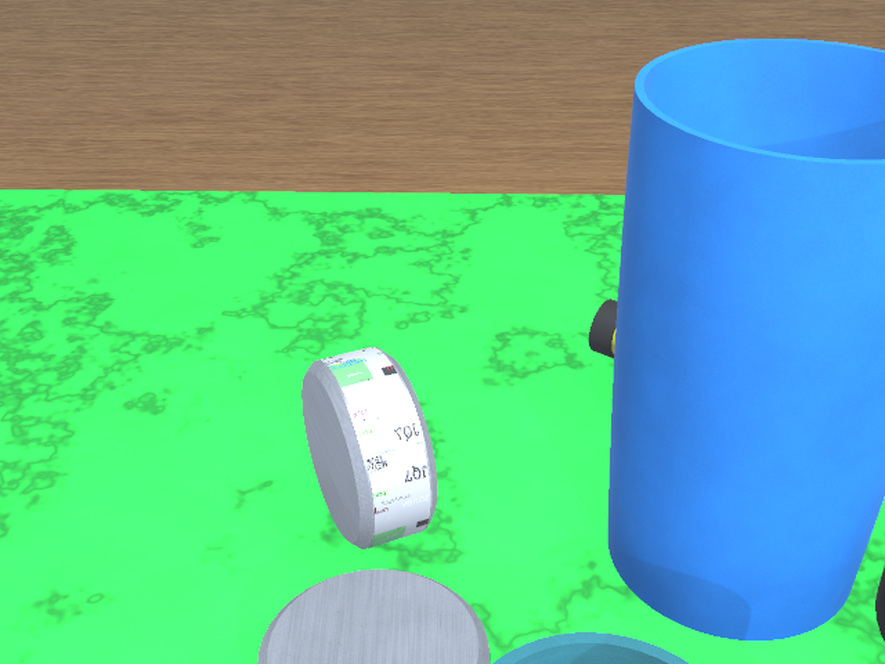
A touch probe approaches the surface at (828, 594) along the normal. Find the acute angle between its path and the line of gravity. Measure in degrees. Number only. 87
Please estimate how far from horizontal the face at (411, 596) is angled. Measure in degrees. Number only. 0
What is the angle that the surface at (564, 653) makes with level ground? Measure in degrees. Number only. 84
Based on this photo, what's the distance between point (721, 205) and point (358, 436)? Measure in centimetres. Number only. 17
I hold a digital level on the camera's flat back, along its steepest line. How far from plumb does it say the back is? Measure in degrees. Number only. 33
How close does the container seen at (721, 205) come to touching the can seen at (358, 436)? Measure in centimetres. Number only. 7
